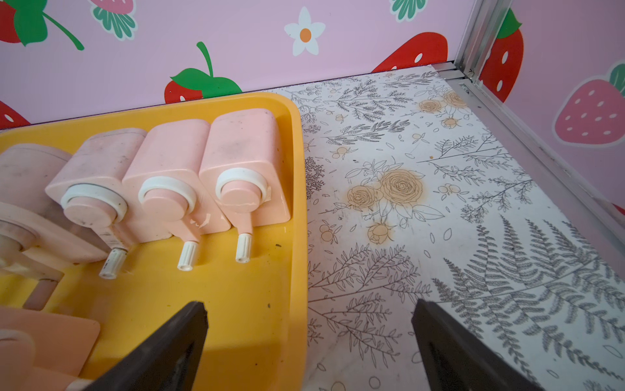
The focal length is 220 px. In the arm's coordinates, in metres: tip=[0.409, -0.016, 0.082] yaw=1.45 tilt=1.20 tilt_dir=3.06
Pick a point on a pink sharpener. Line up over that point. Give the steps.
Pink sharpener: at (242, 163)
Where the gripper would land: (310, 319)
Offset right in the image: about -0.044 m
Offset up in the image: about 0.084 m
Image right, in the arm's axes = (cos(yaw), sin(yaw)) = (cos(1.45), sin(1.45)) = (0.121, 0.993)
Image up, in the arm's axes = (-sin(yaw), cos(yaw)) = (-0.993, 0.121)
Move = offset right * image right + offset up * image up = -0.044 * (0.121, 0.993) + 0.084 * (-0.993, 0.121) = (-0.089, -0.034) m
New position = tip + move = (0.409, -0.016) + (-0.089, -0.034) = (0.320, -0.050) m
Distance to move = sqrt((-0.089)^2 + (-0.034)^2) = 0.095 m
Lined up before moving (within 0.02 m)? 0.095 >= 0.02, so no
